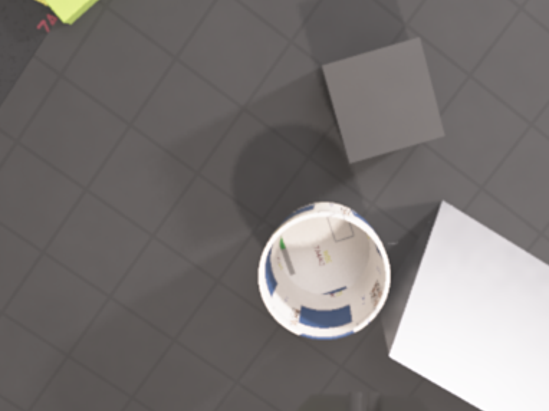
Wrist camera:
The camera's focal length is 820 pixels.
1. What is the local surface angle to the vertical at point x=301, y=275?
89 degrees
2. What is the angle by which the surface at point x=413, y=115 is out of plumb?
90 degrees
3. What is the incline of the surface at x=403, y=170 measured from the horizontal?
0 degrees
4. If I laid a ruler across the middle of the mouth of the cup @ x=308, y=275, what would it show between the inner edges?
5.4 cm
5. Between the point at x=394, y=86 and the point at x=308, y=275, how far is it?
10.9 cm
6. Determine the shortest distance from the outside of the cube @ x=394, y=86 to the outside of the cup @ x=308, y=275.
2.1 cm
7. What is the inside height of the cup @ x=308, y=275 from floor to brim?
5.4 cm
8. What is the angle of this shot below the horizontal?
80 degrees
